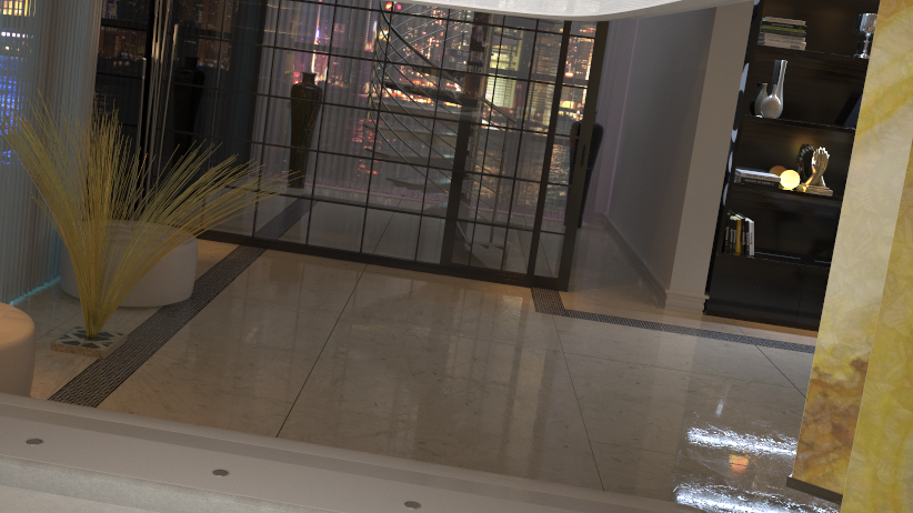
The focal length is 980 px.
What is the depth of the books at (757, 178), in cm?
676.2
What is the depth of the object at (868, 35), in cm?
663.6
